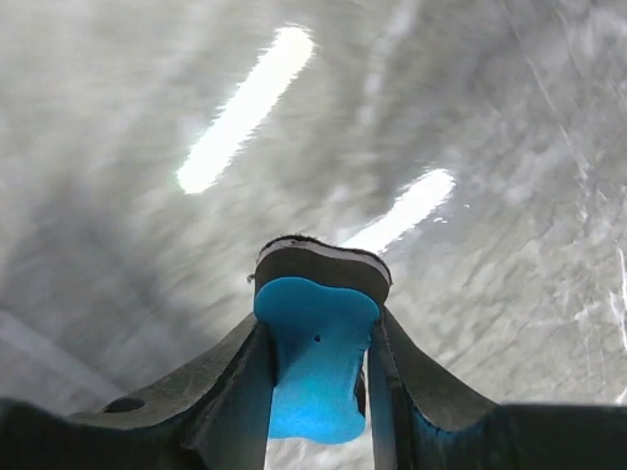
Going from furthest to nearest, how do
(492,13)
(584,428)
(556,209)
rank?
1. (556,209)
2. (492,13)
3. (584,428)

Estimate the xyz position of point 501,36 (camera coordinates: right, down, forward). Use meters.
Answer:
(0.065, -0.068, 0.166)

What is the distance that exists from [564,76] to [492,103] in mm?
25

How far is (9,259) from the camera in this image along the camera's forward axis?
269 mm

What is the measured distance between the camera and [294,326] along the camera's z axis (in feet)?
0.429

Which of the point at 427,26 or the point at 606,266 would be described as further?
the point at 606,266

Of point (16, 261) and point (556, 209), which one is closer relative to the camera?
point (556, 209)

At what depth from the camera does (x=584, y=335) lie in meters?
0.217

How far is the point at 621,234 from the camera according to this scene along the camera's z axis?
19.0 cm

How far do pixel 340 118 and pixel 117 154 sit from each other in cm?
10.2

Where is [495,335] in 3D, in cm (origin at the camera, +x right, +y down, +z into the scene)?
(8.7, 4.8, 22.8)

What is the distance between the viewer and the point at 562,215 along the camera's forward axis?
0.192 metres

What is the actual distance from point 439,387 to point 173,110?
0.545 ft

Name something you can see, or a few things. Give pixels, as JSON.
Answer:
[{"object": "eraser", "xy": [310, 356]}]

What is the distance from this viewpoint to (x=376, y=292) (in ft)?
0.430

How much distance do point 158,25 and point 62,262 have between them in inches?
5.49

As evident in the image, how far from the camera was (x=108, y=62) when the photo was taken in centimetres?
20.1

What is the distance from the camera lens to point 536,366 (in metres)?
0.232
